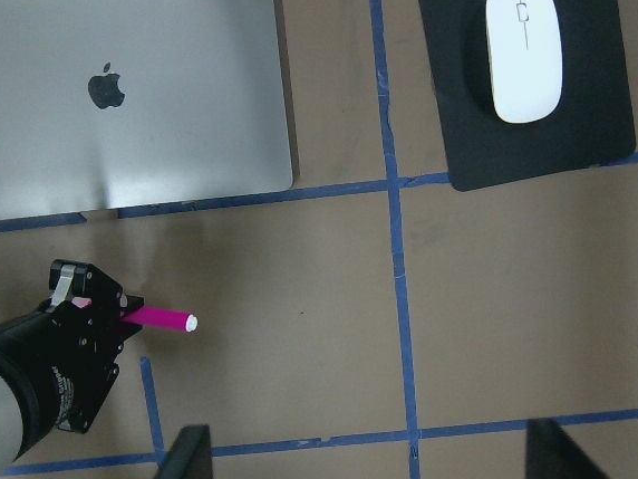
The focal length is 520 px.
* **the point at x=189, y=418 camera range (cm):** 50
* **the point at x=8, y=132 z-depth (cm):** 46
* **3D dist the point at x=193, y=380 to the point at x=550, y=300 (cm):** 34
* **the point at x=581, y=98 z-depth (cm):** 44
* **the point at x=193, y=380 depth estimate (cm):** 49
* **depth at the point at x=346, y=8 (cm):** 44
* **range to the point at x=117, y=409 (cm):** 50
* **the point at x=550, y=300 depth (cm):** 47
